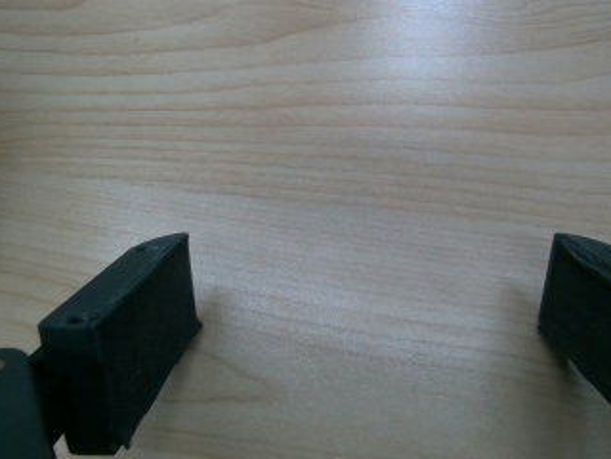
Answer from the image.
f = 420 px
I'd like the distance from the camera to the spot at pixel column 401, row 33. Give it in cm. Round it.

Approx. 15cm.

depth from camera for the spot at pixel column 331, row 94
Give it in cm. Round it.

Approx. 14cm.

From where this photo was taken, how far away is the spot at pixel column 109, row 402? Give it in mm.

Approx. 63mm.

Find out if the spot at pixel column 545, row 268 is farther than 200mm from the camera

No.

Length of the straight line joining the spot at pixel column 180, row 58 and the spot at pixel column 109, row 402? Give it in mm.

Approx. 123mm.

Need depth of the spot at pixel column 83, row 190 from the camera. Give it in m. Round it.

Approx. 0.12m.

